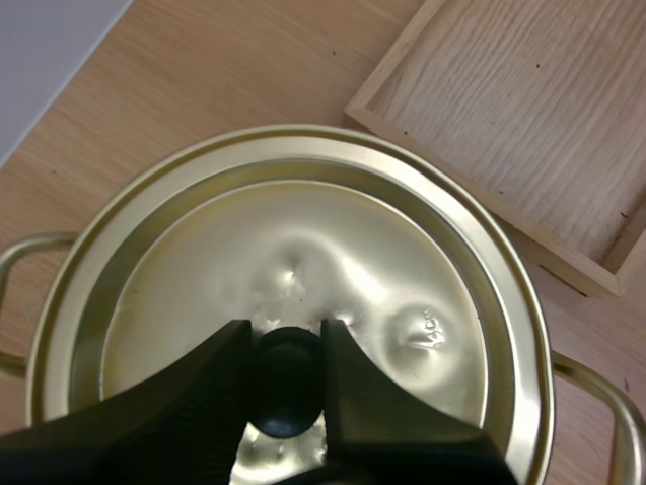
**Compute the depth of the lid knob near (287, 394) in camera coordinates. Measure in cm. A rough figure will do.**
Maybe 11 cm.

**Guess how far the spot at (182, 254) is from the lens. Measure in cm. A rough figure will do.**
I'd say 14 cm.

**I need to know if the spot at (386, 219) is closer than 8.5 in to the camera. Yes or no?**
yes

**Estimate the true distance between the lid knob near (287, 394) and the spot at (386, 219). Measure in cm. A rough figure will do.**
Straight line: 7 cm.

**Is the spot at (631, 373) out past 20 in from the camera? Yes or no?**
no

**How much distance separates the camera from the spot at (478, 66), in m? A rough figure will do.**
It's 0.21 m away.

